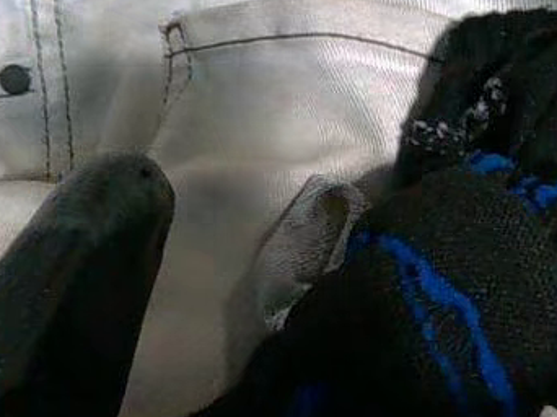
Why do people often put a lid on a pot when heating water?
A lid keeps the heat in, so the water boils sooner.
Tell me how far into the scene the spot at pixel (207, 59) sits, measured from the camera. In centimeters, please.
~13.3 cm.
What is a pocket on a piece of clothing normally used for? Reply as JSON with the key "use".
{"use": "holding small items"}
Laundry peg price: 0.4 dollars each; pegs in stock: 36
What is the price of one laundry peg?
0.4 dollars
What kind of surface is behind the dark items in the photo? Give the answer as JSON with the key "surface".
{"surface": "pale fabric with stitched seams"}
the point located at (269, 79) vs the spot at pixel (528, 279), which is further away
The point located at (269, 79).
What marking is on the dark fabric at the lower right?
Bright blue streaks
